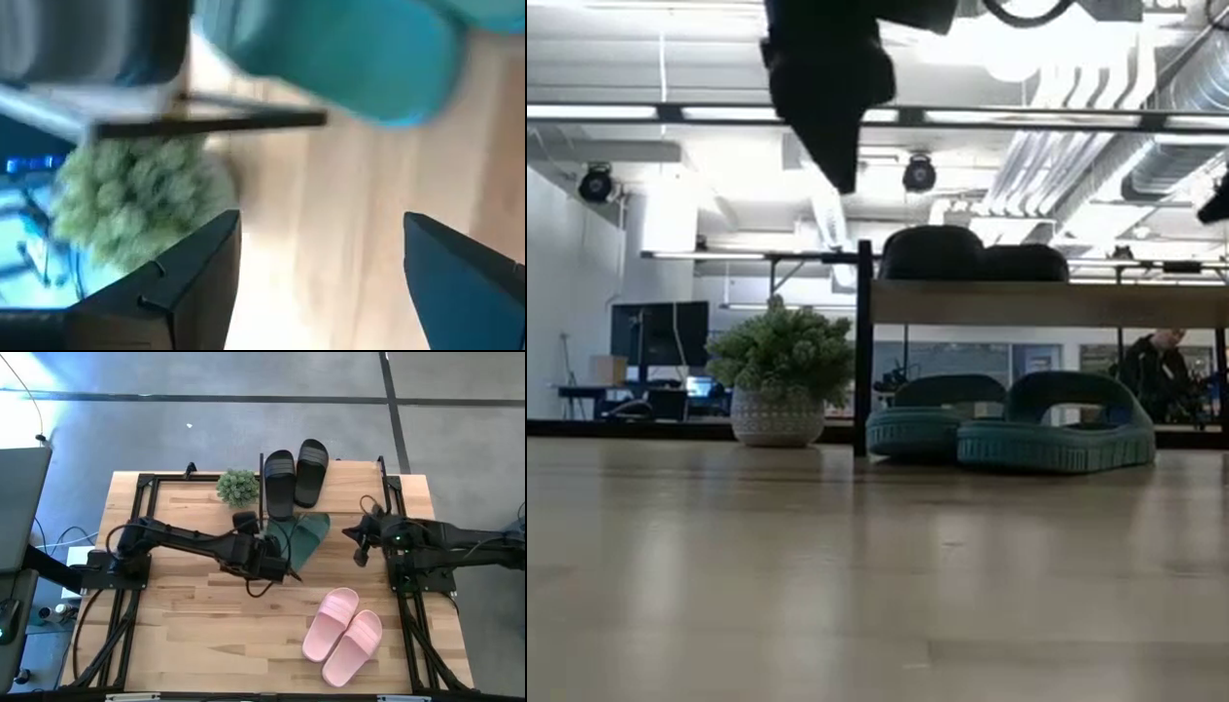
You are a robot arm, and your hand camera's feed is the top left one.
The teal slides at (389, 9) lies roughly 0.197 metres from the fingertips.
